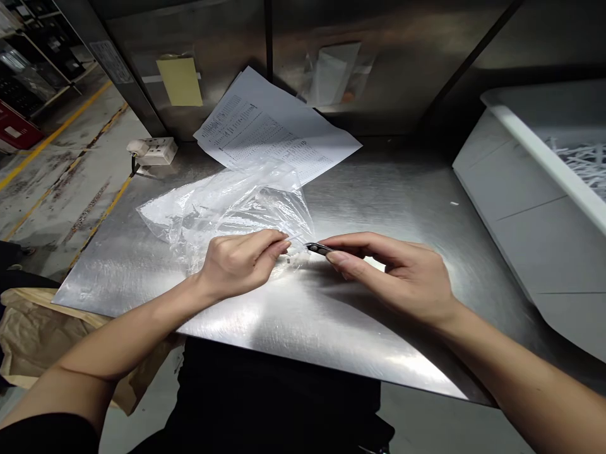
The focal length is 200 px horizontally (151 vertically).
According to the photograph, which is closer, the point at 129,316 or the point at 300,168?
the point at 129,316

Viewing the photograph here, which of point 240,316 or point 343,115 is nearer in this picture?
point 240,316

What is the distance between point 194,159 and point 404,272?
1.570ft

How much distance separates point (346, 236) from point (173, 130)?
0.53 meters

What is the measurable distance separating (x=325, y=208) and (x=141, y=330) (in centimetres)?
36.7

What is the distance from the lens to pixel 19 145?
1.12 metres

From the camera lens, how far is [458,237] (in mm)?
393

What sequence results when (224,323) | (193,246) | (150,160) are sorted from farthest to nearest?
(150,160), (193,246), (224,323)

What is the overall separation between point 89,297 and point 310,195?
461 mm

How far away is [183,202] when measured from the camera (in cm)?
34.4

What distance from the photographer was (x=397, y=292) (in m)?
0.21

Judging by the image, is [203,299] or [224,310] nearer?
[203,299]

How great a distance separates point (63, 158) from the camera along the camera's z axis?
1.28 m

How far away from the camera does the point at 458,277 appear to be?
0.36 metres

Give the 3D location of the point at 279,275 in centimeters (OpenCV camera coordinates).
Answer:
(-3.6, 9.7, 30.7)

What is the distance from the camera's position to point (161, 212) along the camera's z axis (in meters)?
0.33

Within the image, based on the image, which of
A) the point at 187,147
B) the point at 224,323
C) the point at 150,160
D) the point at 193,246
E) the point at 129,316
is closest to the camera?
the point at 129,316

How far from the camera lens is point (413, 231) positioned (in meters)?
0.39

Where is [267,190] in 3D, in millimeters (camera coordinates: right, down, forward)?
(-62, -86, 356)

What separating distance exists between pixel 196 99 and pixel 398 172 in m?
0.43

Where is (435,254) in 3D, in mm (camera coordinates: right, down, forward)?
(106, 31, 226)

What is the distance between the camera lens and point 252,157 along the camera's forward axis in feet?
1.38

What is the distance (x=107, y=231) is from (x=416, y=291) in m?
0.48
